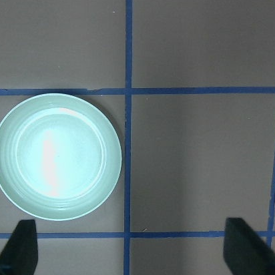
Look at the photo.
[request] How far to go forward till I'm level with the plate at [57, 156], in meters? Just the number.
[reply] 0.333
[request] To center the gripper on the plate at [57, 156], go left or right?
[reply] left
